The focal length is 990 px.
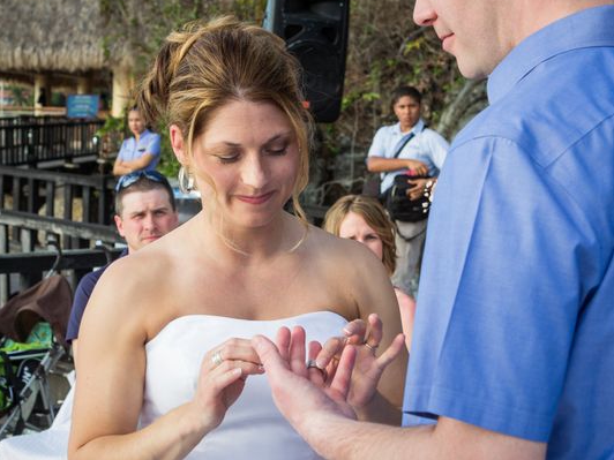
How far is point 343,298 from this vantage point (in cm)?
228

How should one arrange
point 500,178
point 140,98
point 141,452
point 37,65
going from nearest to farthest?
point 500,178 < point 141,452 < point 140,98 < point 37,65

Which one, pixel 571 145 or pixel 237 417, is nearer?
pixel 571 145

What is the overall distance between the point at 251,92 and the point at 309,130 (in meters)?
0.22

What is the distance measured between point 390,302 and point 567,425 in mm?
1124

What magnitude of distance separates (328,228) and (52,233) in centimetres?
395

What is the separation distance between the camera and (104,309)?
2.06 m

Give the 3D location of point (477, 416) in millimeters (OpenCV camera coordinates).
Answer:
(199, 219, 1157)

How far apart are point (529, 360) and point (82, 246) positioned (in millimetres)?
7443

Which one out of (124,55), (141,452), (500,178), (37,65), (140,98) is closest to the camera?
(500,178)

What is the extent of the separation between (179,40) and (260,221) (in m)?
0.45

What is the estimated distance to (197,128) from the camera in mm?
2153

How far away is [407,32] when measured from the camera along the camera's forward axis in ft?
43.0

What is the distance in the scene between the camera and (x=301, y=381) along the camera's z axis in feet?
4.63

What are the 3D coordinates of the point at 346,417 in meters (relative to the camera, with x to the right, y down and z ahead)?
(0.05, 0.26, 1.35)

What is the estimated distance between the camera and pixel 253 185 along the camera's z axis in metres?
2.11

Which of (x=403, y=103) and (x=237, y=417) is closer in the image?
(x=237, y=417)

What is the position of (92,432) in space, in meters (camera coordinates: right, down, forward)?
(-0.44, 0.42, 2.03)

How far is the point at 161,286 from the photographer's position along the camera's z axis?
213 centimetres

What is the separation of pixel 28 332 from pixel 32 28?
23427 millimetres

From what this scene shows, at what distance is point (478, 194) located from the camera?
1190mm

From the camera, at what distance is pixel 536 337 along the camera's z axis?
3.77 feet
